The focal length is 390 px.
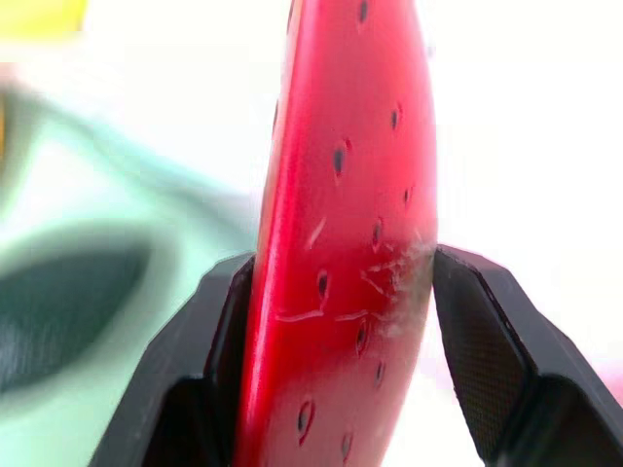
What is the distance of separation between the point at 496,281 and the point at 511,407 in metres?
0.022

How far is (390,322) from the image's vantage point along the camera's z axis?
0.092 m

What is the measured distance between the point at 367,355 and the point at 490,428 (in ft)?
0.089

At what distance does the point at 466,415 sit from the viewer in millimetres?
80

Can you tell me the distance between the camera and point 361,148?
0.073m

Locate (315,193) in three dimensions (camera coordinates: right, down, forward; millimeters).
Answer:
(2, -6, 62)

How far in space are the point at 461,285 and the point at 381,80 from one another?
0.148 ft

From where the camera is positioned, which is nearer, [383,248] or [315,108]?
[315,108]

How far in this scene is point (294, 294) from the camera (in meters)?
0.061

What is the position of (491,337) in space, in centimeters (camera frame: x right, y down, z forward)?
(3.3, 1.8, 6.8)

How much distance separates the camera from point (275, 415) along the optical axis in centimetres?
6.0

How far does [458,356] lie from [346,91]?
59 millimetres

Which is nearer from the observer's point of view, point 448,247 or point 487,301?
point 487,301

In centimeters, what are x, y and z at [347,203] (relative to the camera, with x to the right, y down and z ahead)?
(0.7, -0.5, 6.9)

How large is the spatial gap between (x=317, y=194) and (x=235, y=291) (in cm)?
2.4

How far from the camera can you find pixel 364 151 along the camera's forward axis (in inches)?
2.89

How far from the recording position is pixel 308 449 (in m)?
0.070

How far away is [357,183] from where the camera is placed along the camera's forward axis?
0.235ft

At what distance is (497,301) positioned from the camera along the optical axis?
0.067 m

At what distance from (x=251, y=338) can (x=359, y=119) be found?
4.4 cm

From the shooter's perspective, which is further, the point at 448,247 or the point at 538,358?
the point at 448,247
